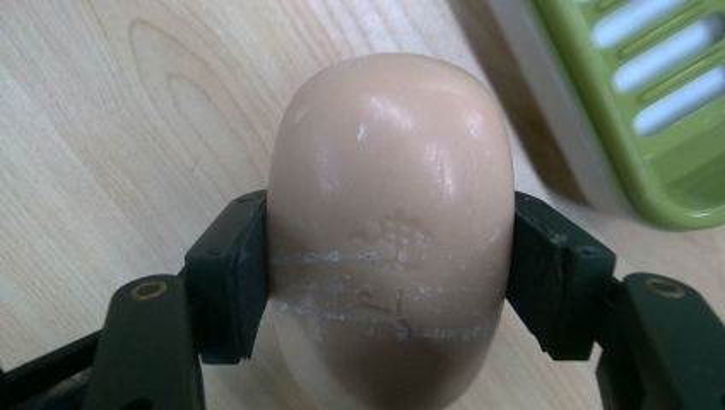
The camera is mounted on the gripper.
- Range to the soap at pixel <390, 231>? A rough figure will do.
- Depth: 8 cm.
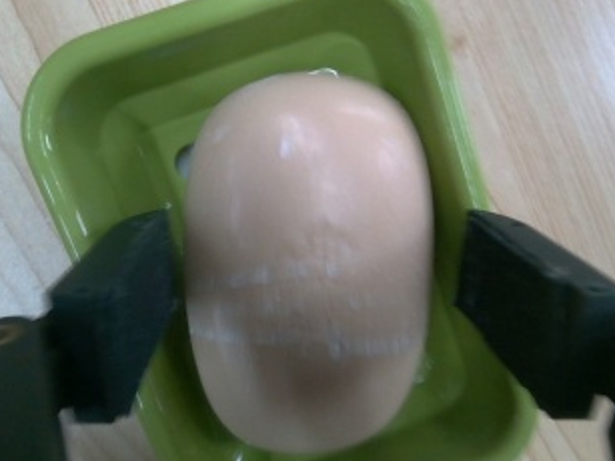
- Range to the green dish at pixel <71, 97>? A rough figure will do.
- Depth: 9 cm.
